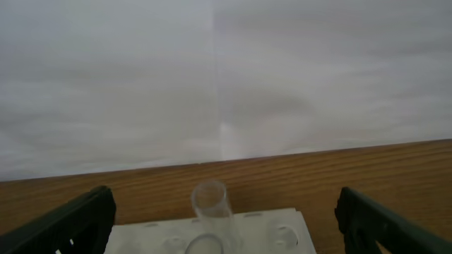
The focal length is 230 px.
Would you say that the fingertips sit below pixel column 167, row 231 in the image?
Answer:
No.
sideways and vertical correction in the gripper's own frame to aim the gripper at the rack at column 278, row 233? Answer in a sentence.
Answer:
The alignment correction needed for the rack at column 278, row 233 in gripper coordinates is 3.1 cm to the right and 4.3 cm down.
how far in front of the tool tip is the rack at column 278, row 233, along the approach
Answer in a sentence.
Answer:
The approach depth from the fingertips to the rack at column 278, row 233 is about 1.7 cm.
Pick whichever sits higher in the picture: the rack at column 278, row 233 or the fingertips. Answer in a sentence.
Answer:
In the picture, the fingertips appear higher than the rack at column 278, row 233.
